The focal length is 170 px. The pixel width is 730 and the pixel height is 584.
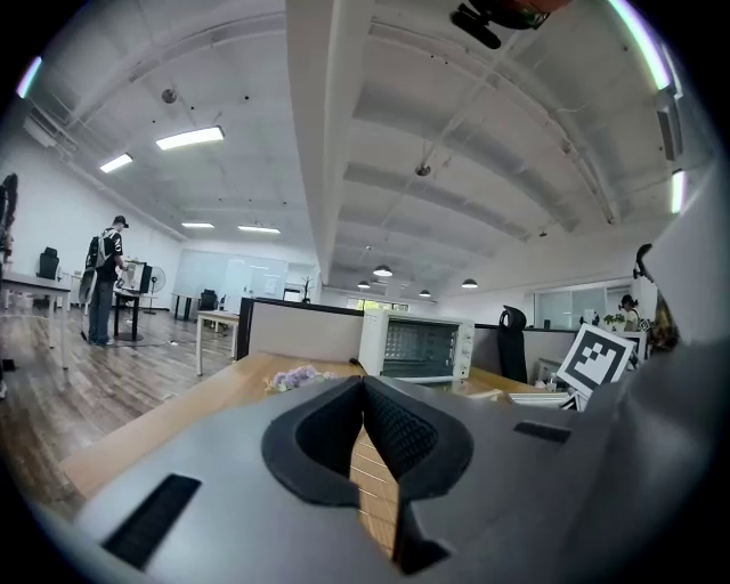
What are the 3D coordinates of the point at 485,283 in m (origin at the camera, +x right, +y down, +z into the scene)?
(4.331, -0.344, 5.173)

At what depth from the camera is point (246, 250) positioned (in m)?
4.712

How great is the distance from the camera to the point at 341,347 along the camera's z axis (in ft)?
2.635

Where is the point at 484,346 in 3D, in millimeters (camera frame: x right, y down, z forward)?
(823, 350, 970)

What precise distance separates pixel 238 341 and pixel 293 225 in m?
5.004

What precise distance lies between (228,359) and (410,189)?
4589 millimetres

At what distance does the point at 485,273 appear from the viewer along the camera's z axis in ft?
16.997

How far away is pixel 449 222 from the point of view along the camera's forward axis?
13.691ft

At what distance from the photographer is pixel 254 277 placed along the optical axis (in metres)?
4.742

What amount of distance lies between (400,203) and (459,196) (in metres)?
1.334

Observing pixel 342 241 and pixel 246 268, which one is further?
pixel 342 241

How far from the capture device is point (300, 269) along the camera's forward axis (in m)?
5.162

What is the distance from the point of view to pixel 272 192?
11.890ft

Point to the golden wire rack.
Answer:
[371,491]

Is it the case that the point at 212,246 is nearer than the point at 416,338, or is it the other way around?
the point at 416,338

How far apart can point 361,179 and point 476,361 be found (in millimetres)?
3536

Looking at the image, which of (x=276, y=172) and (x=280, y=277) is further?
(x=280, y=277)

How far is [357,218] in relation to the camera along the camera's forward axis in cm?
442.5
